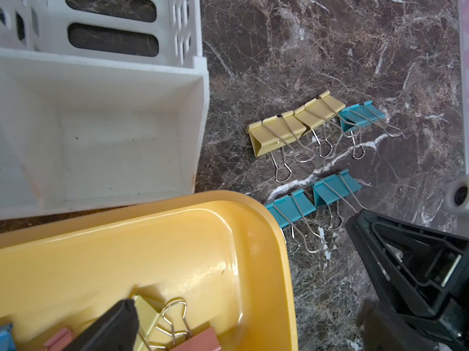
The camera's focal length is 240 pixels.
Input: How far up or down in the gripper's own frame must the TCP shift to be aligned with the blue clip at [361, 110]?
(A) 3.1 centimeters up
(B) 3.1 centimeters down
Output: A
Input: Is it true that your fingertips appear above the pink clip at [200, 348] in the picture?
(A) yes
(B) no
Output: A
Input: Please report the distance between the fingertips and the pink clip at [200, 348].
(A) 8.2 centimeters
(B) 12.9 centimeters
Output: B
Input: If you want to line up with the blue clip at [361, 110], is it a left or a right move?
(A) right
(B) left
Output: A
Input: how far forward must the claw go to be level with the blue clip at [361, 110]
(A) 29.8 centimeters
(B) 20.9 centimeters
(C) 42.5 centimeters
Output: B
